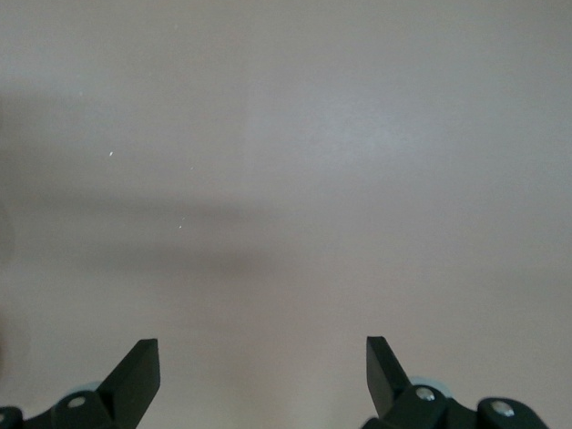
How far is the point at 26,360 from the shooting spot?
623 mm

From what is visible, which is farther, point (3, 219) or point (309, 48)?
point (3, 219)

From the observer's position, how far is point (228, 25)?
1.730ft

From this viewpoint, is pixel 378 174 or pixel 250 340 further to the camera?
pixel 250 340

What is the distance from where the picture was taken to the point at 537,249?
22.41 inches

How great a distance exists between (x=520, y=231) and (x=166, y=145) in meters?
0.586

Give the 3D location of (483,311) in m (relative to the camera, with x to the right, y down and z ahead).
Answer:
(0.332, 0.163, 0.588)

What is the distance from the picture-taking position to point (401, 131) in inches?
21.47

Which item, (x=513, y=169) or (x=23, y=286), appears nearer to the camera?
(x=513, y=169)

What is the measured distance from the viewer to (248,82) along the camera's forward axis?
1.769 feet

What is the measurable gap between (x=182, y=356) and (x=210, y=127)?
15.55 inches

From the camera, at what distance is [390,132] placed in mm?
546

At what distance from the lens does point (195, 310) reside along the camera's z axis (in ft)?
1.969

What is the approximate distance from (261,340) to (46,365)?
0.390 m

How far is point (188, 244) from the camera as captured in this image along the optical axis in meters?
0.583

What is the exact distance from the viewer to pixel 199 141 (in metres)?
0.556

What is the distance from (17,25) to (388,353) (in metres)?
0.692

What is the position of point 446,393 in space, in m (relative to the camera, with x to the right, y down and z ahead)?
(0.283, 0.316, 0.613)

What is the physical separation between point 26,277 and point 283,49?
0.571 meters

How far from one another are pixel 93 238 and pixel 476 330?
26.18 inches

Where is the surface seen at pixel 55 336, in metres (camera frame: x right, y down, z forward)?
(-0.407, 0.215, 0.615)
